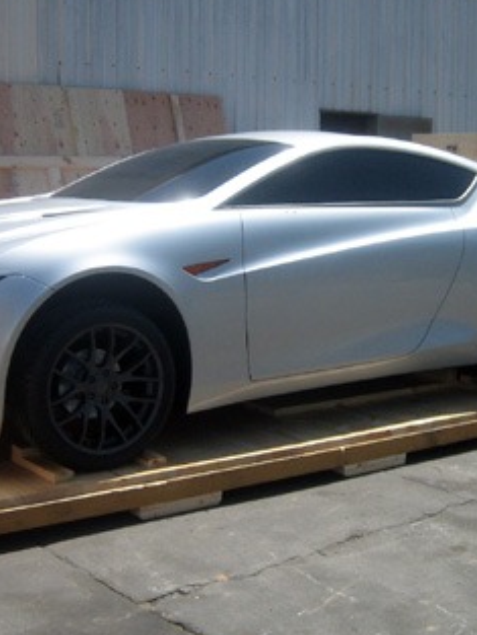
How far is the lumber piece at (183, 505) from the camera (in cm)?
444.5
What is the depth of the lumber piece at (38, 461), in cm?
441.8
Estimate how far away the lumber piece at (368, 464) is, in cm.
512.9
